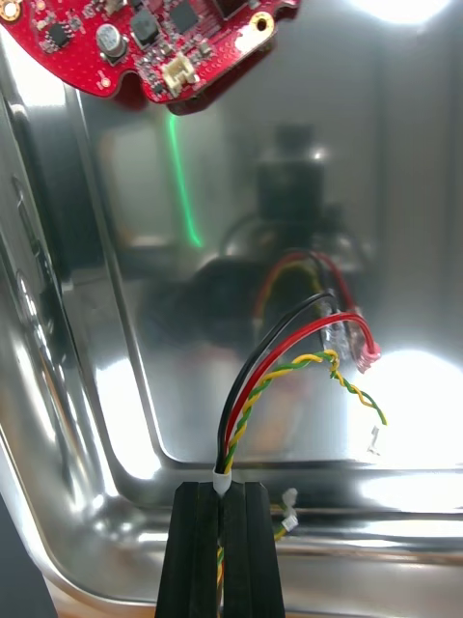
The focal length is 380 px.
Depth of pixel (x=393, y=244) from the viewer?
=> 12.4 centimeters.
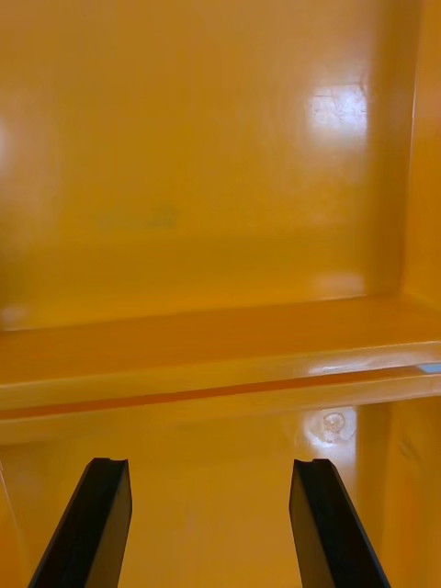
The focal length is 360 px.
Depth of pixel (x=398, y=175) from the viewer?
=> 23.1 centimeters.
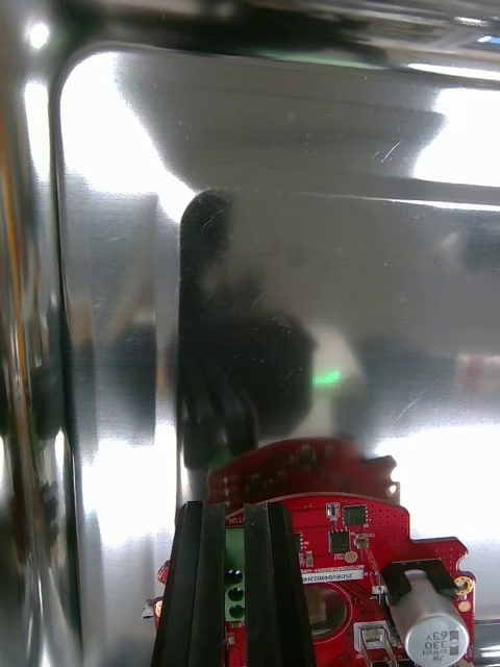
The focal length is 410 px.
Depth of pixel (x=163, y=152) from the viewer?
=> 9.6 centimeters.
